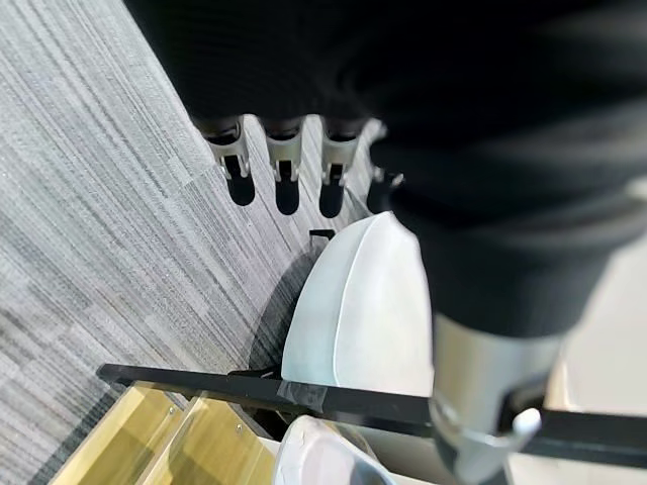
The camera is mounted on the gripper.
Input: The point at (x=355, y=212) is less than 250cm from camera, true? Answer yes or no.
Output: yes
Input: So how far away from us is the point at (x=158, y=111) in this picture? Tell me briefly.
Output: It's about 72.4cm away.
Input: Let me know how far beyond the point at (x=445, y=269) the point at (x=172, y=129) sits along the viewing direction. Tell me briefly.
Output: Looks like 68.7cm.
